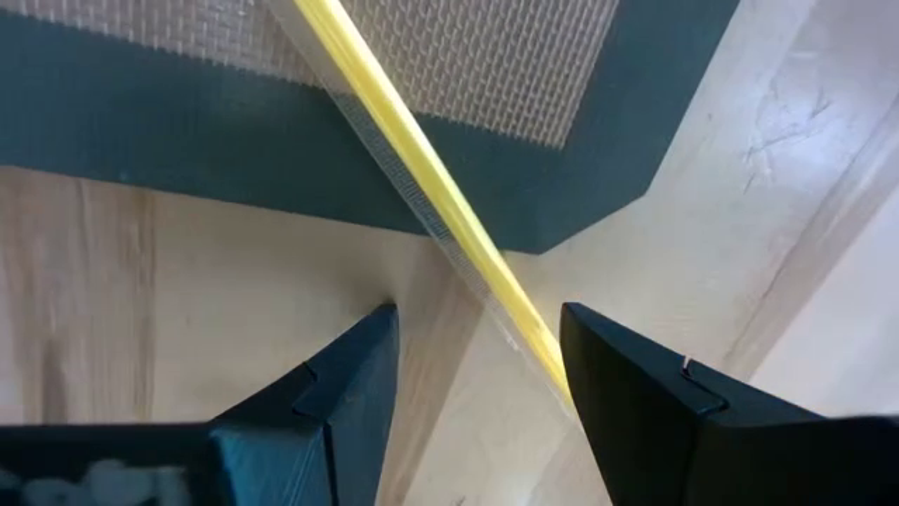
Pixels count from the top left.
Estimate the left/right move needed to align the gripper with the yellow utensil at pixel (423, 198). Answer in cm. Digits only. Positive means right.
-1.5

